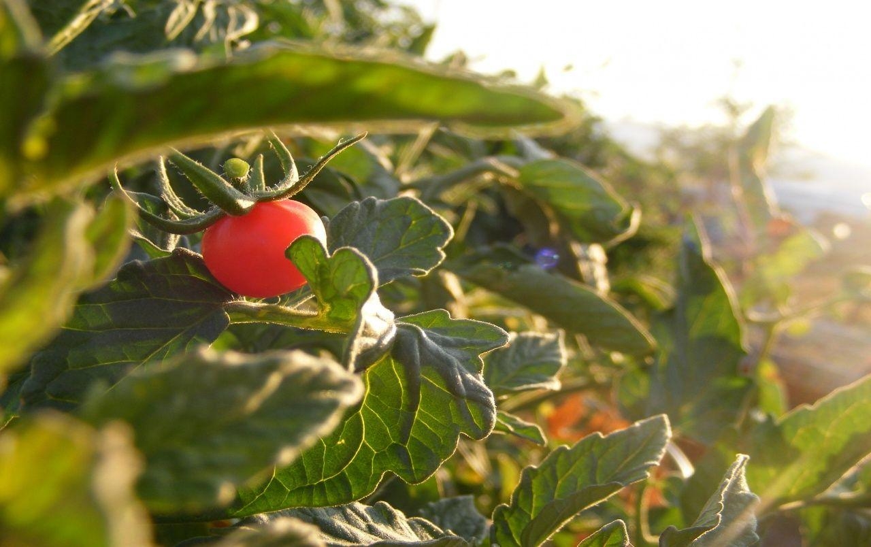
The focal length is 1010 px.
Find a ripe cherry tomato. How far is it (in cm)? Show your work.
Pixel: (260, 247)
Edge pixels: (211, 273), (318, 216)
Apparent size = √((318 - 211)² + (273 - 216)²) = 121 px
Real size ≈ 2.5 cm
Depth = focal length × real size / apparent size = 1010 × 2.5 / 121 = 20.9 cm
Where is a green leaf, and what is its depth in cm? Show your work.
Pixel: (257, 99)
Edge pixels: (48, 117), (562, 103)
Apparent size = √((562 - 48)² + (117 - 103)²) = 514 px
Real size ≈ 7.2 cm
Depth = focal length × real size / apparent size = 1010 × 7.2 / 514 = 14.1 cm
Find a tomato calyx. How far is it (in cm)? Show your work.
Pixel: (227, 187)
Edge pixels: (137, 208), (365, 135)
Apparent size = √((365 - 137)² + (208 - 135)²) = 239 px
Real size ≈ 5.0 cm
Depth = focal length × real size / apparent size = 1010 × 5.0 / 239 = 21.1 cm
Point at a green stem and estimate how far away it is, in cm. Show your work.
Pixel: (280, 316)
Edge pixels: (224, 307), (352, 328)
Apparent size = √((352 - 224)² + (328 - 307)²) = 130 px
Real size ≈ 2.7 cm
Depth = focal length × real size / apparent size = 1010 × 2.7 / 130 = 21.0 cm
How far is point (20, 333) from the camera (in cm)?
13.5
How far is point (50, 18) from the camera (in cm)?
29.0
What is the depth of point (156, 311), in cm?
21.1
